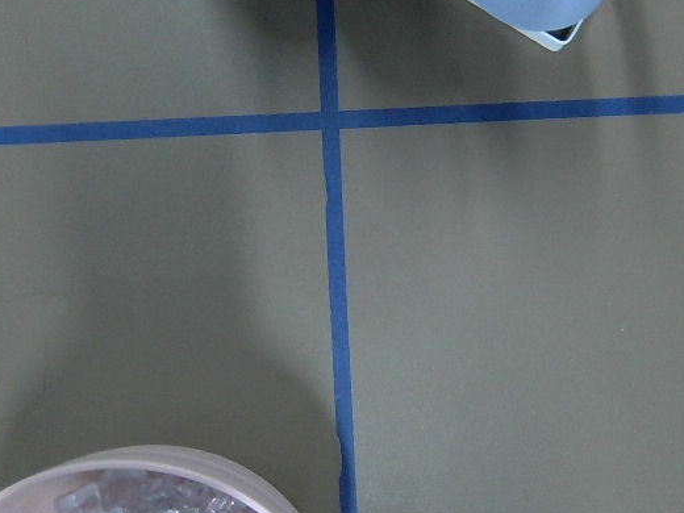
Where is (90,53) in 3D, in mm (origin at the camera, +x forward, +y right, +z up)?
(345, -140, 113)

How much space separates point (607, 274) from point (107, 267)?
0.943 feet

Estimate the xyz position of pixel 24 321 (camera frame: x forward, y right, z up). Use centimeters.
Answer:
(35.5, -18.2, -3.7)

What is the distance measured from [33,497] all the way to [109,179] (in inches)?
6.73

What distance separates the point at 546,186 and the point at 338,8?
0.505 ft

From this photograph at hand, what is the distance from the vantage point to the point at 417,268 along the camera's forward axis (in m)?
0.35

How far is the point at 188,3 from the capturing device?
1.122 ft

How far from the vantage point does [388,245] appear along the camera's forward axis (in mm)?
348

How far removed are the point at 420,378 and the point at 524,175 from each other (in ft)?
0.43

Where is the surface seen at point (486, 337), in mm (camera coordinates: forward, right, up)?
(351, 84, -47)

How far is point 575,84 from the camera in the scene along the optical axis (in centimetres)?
34.0

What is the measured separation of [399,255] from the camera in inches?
13.72

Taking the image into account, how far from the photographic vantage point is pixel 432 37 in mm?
340

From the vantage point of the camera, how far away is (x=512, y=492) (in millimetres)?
356

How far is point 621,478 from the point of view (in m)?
0.35

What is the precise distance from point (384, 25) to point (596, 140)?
0.14 metres

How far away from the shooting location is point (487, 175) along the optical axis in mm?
345

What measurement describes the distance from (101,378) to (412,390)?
0.591ft
